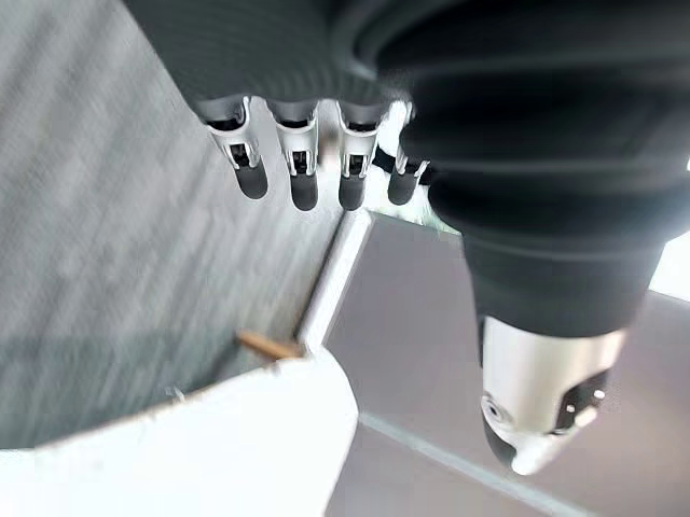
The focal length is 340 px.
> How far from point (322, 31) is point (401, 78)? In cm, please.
~1.7 cm
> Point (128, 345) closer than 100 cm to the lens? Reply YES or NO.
YES
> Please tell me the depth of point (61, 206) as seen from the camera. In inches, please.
The depth is 23.1 in.
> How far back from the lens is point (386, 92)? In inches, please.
Approximately 3.0 in.
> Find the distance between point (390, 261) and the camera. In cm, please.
Approximately 175.9 cm.
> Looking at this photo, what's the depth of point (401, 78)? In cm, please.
That's 6.7 cm.
